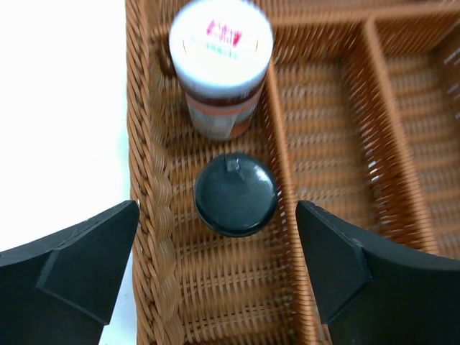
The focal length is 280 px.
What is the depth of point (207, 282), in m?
0.22
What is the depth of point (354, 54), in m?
0.24
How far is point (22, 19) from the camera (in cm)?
28.8
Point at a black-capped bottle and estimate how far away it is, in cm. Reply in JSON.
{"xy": [235, 194], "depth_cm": 13.4}
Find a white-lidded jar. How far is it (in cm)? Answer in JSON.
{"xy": [221, 50], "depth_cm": 16.4}
